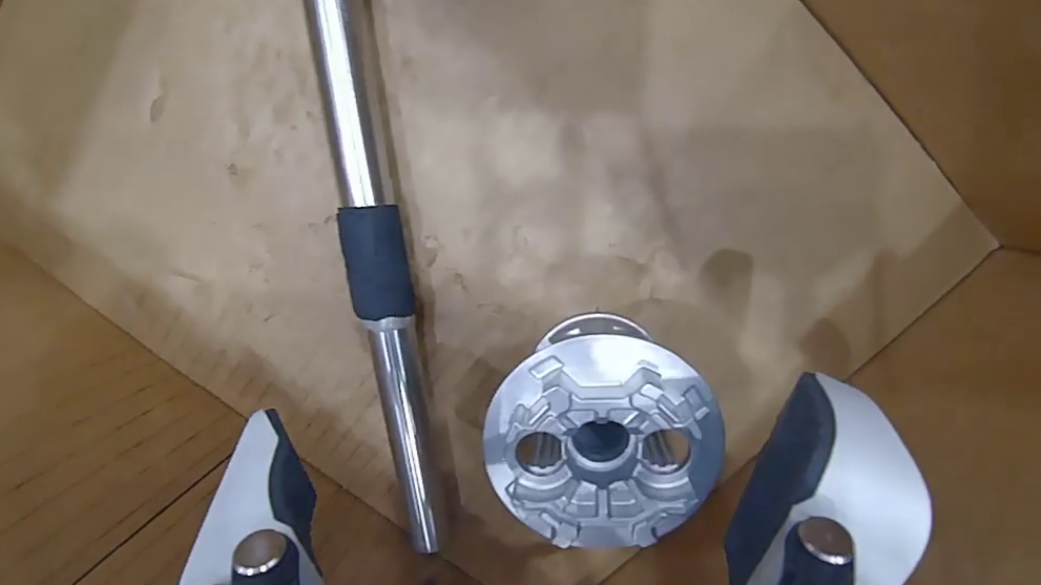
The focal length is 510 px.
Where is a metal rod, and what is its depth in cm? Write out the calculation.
Location: (359, 151)
Endpoints: (338, 181), (392, 172)
Size in pixels = √((392 - 338)² + (181 - 172)²) = 55 px
Physical size ≈ 1.6 cm
Depth = focal length × physical size / size in pixels = 510 × 1.6 / 55 = 14.8 cm
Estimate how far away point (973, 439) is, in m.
0.129
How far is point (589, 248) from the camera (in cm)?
16.6
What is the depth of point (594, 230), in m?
0.164
